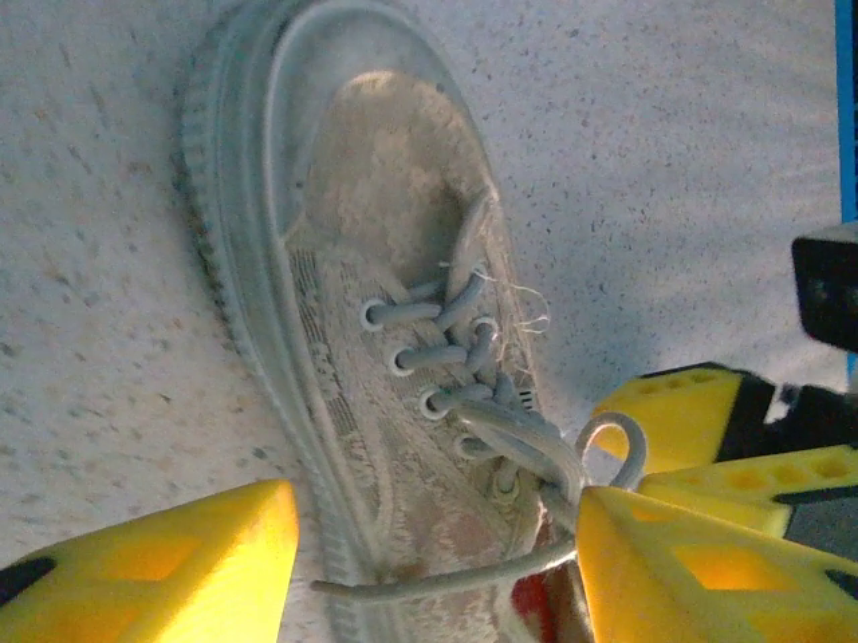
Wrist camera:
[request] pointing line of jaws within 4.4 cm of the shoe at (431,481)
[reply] Yes.
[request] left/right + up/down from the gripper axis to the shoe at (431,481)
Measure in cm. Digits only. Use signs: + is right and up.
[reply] (-0.1, -3.3)
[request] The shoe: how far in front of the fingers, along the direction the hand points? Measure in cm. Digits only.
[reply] 4.2
